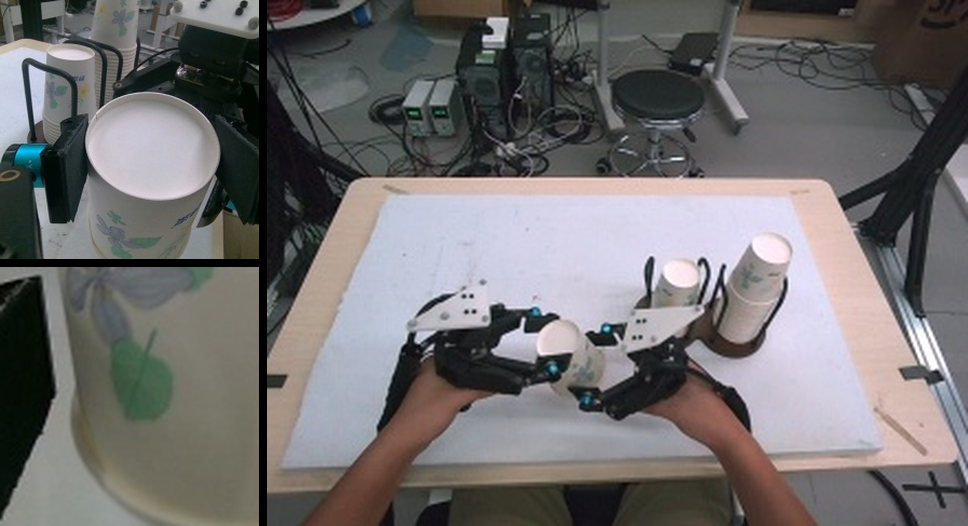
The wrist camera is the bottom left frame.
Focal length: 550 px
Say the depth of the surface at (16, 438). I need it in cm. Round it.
~9 cm
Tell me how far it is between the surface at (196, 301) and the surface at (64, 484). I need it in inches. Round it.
~6 in
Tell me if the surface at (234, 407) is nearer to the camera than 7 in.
Yes
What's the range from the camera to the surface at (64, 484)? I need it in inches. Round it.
~8 in
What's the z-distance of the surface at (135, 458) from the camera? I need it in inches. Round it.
~3 in
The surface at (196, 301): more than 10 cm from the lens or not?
No
